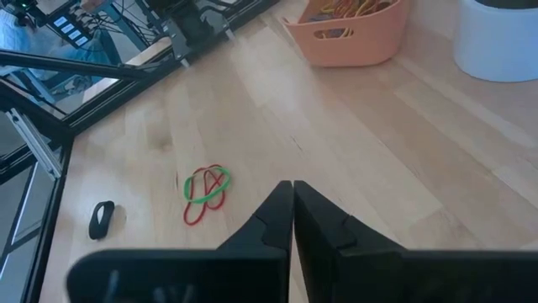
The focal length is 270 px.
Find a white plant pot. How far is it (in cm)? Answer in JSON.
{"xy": [496, 37], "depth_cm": 23.4}
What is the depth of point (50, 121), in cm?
54.2
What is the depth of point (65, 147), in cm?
56.0
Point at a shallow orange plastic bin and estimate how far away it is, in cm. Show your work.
Location: (359, 50)
Edges: (290, 33), (402, 33)
Apparent span = 402 - 290 = 112 px
Physical span ≈ 12.8 cm
Depth = focal length * physical span / apparent span = 270 * 12.8 / 112 = 30.9 cm
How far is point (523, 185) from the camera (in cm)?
20.9
